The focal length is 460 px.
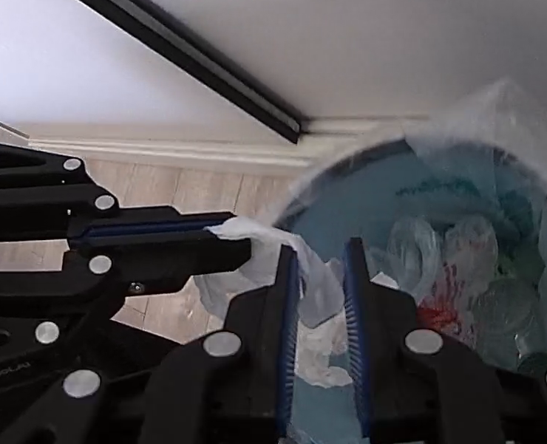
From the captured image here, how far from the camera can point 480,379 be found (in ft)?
0.228

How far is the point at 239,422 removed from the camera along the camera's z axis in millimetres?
72

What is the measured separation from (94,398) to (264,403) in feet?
0.096

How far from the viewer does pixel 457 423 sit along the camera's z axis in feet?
0.202

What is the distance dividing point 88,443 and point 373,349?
0.055m

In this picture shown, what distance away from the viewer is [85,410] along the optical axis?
0.221ft

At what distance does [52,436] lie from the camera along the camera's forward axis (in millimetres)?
65

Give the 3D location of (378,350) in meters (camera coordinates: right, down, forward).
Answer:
(0.020, 0.025, 0.085)

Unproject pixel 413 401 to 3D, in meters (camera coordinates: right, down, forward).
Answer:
(0.023, 0.032, 0.073)

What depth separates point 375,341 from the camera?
0.087m

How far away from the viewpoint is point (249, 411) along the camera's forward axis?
0.239 ft

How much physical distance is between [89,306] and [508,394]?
102 millimetres

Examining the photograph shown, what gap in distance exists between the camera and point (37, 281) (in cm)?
11.8

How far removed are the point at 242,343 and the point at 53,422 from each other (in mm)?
39

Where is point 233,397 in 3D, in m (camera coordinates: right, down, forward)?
(-0.007, 0.031, 0.076)

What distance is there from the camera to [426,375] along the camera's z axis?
0.075m
